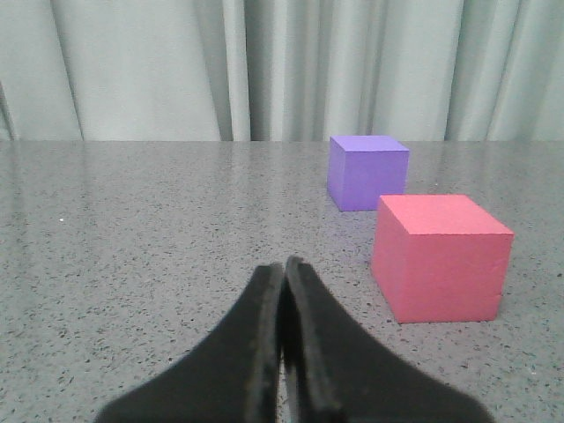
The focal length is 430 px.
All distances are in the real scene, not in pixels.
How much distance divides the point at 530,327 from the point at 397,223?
0.326 feet

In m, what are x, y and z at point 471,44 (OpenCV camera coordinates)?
(0.283, -0.222, 0.656)

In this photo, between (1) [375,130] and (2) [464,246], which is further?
(1) [375,130]

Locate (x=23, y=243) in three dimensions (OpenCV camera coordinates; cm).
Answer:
(-20.1, 4.0, 33.9)

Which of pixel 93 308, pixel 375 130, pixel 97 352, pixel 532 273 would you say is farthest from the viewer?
pixel 375 130

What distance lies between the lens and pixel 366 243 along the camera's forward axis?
35.1 cm

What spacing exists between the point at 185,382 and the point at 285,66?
23.83 inches

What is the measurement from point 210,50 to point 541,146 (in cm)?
51.7

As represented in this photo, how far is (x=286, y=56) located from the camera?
0.62 metres

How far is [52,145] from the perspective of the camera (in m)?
0.60

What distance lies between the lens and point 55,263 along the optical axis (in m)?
0.31

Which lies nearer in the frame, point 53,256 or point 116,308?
point 116,308

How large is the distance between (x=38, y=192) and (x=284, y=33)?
375 millimetres

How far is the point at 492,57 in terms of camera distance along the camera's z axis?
648mm

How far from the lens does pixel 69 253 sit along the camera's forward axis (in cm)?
32.5

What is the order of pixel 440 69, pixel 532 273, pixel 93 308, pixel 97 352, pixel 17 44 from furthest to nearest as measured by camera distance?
pixel 440 69 → pixel 17 44 → pixel 532 273 → pixel 93 308 → pixel 97 352

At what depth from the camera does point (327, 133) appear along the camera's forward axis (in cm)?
68.4

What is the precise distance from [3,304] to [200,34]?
0.45 meters

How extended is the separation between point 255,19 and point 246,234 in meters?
0.39

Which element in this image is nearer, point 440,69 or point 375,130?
point 440,69

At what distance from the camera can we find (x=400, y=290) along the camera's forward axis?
25.3 centimetres

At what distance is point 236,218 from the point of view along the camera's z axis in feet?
1.28

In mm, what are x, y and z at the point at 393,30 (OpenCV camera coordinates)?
(165, -241, 649)
